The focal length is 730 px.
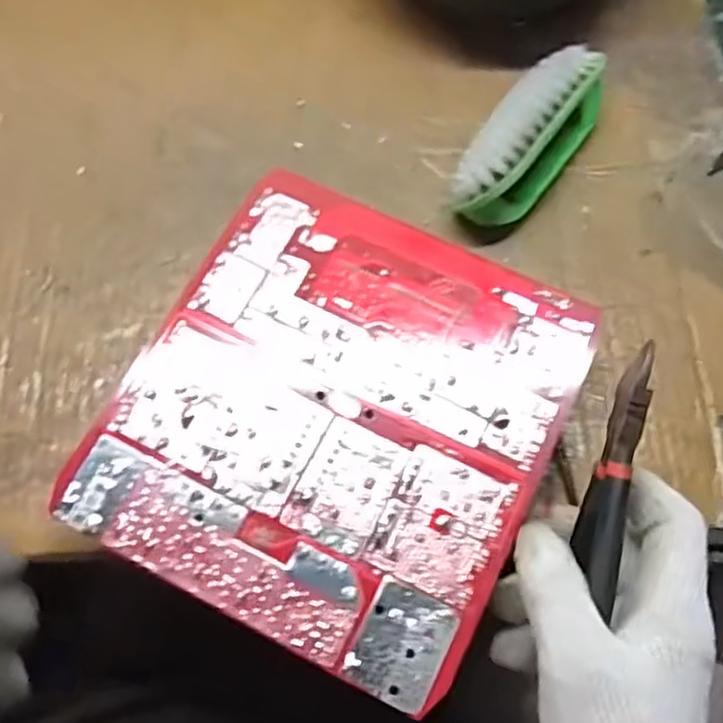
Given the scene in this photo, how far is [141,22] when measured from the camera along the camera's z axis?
460 mm

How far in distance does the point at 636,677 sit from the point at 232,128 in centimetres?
35.4

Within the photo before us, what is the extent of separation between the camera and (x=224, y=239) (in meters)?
0.361

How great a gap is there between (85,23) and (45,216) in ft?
0.447

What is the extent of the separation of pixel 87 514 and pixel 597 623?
21.2 centimetres

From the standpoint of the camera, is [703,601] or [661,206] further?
[661,206]

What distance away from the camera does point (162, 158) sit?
42.7 centimetres

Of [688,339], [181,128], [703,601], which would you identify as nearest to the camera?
[703,601]

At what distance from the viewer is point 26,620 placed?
0.953 feet

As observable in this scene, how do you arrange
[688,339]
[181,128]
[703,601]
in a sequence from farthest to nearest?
[181,128] > [688,339] > [703,601]

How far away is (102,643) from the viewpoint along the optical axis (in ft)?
1.560

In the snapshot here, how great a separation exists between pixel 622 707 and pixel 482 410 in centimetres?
13.0

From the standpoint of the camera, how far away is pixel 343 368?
335 millimetres

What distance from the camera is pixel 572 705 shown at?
254mm

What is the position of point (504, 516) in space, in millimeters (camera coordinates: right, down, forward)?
(62, 67, 311)

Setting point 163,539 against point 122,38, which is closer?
point 163,539

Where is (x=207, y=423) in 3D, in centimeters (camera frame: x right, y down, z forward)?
(-6.9, 2.8, 32.6)

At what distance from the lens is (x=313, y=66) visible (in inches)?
17.77

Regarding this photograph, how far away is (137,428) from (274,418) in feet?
0.199

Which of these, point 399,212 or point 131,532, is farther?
point 399,212

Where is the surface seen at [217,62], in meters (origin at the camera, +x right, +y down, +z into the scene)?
(-0.088, -0.183, 0.449)

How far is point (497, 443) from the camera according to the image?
32.2 cm

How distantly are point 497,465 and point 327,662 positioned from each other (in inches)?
4.29
